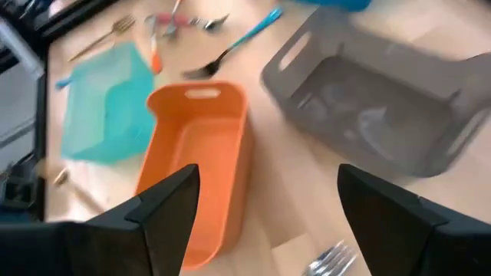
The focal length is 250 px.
Where is the grey bin at column 391, row 103 left-right relative to the gripper fingers, and how far?
Answer: right: 170 millimeters
Where is the orange bin at column 203, row 131 left-right relative to the gripper fingers, and how far?
Answer: left: 72 millimeters
How much farther forward along the approach axis is the grey bin at column 391, row 103 than the fingertips?
Answer: 205 millimeters
